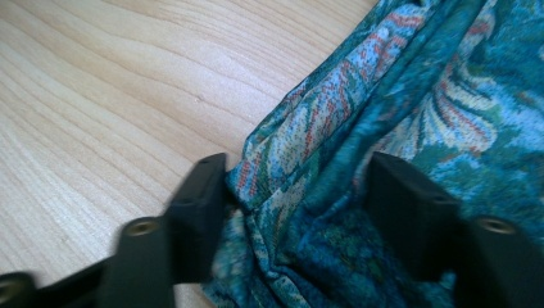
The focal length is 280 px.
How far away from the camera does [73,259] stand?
102 millimetres

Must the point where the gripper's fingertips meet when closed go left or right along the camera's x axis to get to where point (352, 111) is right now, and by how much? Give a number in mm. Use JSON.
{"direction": "right", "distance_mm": 18}

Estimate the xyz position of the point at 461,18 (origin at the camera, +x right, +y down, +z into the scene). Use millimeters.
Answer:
(73, -52, 107)

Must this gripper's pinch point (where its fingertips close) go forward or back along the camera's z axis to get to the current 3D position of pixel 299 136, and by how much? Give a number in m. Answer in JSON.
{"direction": "back", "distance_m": 0.022}

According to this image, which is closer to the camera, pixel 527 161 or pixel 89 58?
pixel 527 161

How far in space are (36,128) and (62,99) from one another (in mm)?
16

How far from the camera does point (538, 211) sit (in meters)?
0.10

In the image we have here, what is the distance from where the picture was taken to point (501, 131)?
0.11 m

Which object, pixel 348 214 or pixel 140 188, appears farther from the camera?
pixel 140 188

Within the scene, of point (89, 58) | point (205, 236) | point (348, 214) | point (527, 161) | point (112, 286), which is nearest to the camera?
point (112, 286)

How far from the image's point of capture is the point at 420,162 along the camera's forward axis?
0.10m

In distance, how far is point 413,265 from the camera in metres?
0.07

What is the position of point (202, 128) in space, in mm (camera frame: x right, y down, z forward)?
(-30, -11, 121)

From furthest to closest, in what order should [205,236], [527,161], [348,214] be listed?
[527,161], [348,214], [205,236]

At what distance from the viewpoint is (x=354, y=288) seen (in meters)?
0.09

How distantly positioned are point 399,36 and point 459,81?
0.04 meters

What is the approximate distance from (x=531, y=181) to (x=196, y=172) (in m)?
0.12

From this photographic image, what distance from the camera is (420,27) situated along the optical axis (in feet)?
0.34

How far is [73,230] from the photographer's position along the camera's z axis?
4.14 inches

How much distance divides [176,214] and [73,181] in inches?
2.91

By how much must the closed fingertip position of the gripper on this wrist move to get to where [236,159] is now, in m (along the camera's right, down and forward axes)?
(-0.023, -0.004, 0.005)

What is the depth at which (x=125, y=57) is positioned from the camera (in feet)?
0.43

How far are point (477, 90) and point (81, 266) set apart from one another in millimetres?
172

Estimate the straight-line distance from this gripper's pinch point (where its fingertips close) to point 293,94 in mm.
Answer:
32

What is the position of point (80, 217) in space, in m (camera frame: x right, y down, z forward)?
(-0.074, 0.025, 0.107)

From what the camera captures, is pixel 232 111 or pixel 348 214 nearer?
pixel 348 214

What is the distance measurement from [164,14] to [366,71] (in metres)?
0.11
